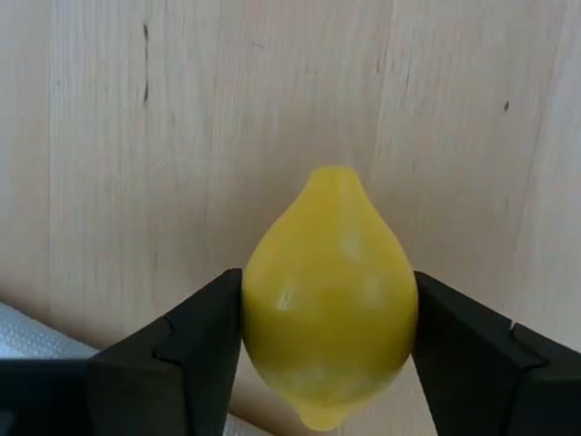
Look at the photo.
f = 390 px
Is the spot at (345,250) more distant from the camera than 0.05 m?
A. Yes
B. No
A
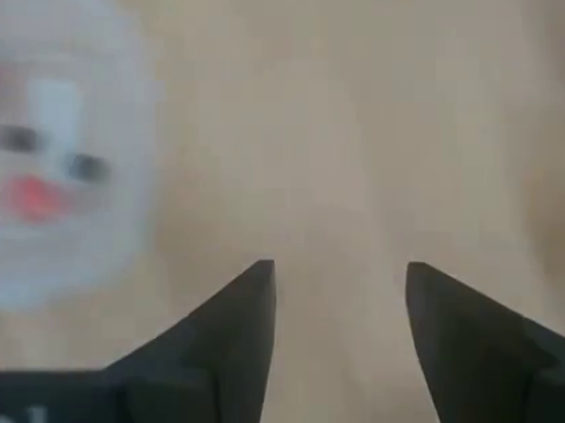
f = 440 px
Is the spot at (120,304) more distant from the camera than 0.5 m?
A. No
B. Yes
A
